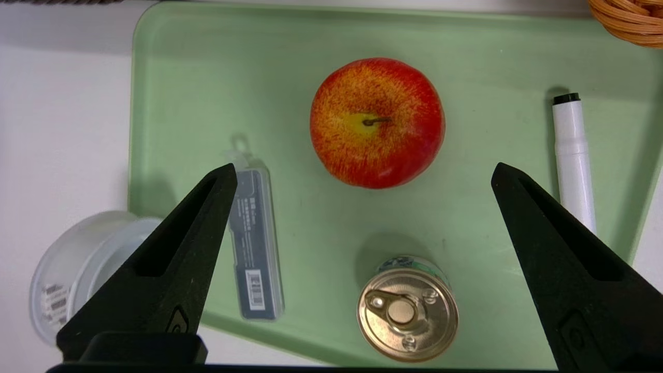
<question>How wide is the apple from the gripper's point of view?</question>
<answer>0.073 m</answer>
